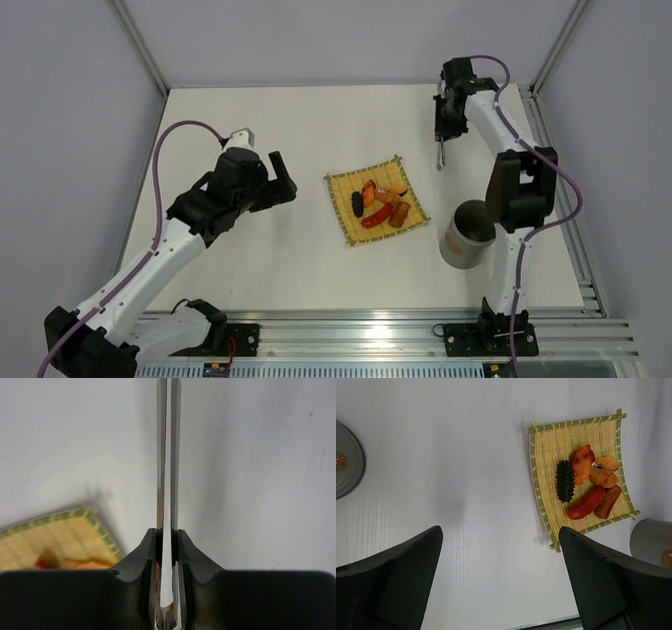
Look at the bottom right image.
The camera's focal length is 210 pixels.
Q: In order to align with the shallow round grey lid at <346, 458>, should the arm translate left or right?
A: Left.
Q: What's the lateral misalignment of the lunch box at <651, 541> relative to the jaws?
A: Right: 11.8in.
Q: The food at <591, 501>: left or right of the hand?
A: Right.
